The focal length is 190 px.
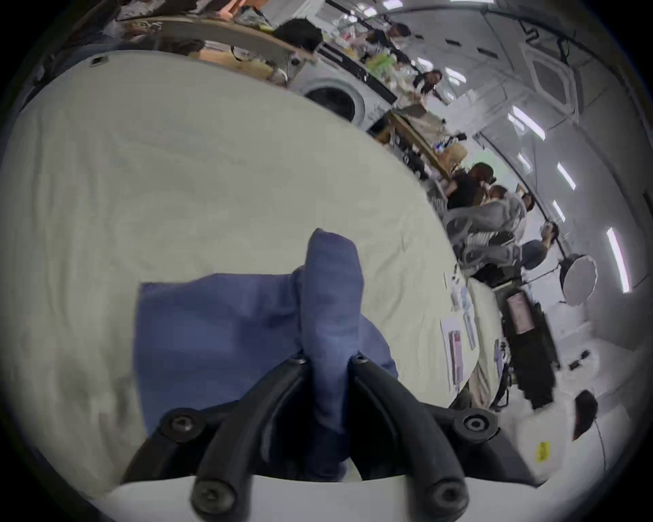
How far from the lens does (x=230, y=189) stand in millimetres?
233

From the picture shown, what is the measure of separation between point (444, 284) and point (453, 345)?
20.3cm

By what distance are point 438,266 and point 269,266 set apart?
23.00 inches

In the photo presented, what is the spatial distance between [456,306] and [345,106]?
3.962 ft

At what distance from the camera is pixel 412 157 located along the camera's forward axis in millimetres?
3487

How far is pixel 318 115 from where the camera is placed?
0.58 meters

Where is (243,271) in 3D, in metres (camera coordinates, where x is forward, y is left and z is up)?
(0.204, 0.093, -0.011)

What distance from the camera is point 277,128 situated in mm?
371

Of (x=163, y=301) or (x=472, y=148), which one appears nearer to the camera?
(x=163, y=301)

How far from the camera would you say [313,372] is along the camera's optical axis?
0.280 ft

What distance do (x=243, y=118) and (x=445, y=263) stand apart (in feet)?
2.59

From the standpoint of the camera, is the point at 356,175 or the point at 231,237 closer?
the point at 231,237

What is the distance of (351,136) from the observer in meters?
0.66

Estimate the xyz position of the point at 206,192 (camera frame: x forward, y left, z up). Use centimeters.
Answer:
(20.7, 15.4, 8.9)

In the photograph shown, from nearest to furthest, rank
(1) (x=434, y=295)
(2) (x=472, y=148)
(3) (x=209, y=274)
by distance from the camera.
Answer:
(3) (x=209, y=274) < (1) (x=434, y=295) < (2) (x=472, y=148)

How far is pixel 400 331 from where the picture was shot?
0.33 metres

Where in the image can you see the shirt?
[329,318]

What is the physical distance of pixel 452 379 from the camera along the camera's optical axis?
0.39m
